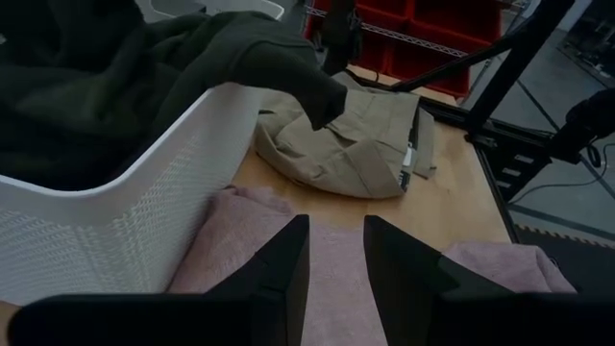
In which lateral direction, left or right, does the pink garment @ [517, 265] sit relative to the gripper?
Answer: Right.
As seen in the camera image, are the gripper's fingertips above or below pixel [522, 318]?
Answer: Above.
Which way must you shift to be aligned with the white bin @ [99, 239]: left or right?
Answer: Left.
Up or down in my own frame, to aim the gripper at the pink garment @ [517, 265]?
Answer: Down.
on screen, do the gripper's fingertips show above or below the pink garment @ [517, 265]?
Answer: Above.
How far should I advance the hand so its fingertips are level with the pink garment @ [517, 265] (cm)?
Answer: ~14.1 cm.
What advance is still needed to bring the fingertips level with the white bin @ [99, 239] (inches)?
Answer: ~1.7 in.
